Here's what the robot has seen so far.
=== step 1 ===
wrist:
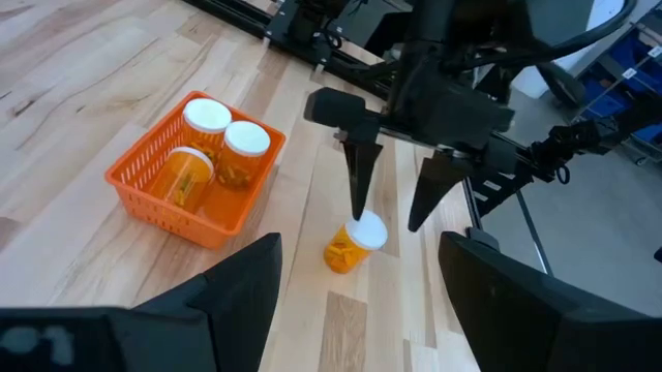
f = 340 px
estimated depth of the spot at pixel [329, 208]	0.424 meters.
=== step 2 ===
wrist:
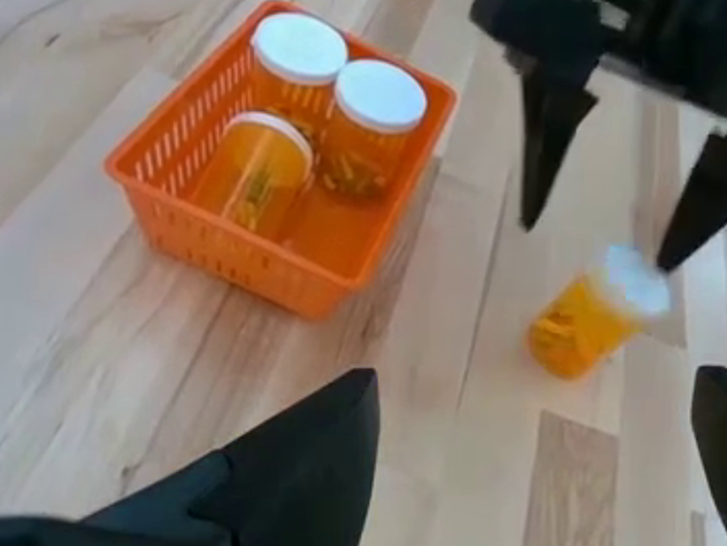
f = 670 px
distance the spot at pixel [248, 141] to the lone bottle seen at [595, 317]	0.185 meters.
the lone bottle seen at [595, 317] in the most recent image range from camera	0.307 meters.
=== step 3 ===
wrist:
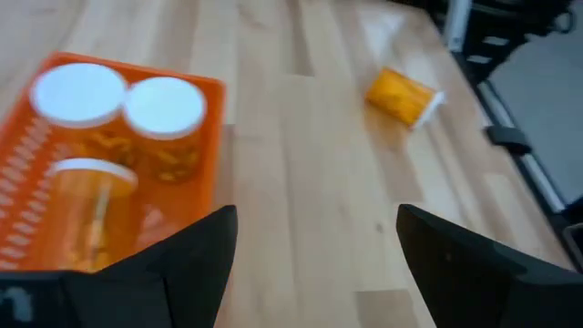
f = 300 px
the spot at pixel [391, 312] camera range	0.213 meters.
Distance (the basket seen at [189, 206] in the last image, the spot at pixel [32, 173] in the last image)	0.091 meters.
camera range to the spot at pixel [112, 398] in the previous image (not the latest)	0.289 meters.
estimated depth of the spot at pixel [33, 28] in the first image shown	0.394 meters.
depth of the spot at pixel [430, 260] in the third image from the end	0.444 meters.
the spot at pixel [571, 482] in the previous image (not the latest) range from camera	0.314 meters.
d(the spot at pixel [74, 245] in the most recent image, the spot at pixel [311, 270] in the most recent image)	0.150 meters.
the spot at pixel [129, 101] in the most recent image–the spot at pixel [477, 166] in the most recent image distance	0.338 meters.
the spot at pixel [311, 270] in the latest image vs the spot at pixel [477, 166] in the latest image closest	The spot at pixel [311, 270] in the latest image.
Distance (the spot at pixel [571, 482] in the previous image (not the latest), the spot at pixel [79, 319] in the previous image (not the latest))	0.234 meters.
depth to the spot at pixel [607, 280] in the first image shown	2.334 meters.
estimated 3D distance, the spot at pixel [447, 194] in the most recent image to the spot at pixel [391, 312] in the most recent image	0.136 meters.
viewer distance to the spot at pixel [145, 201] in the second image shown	0.290 meters.
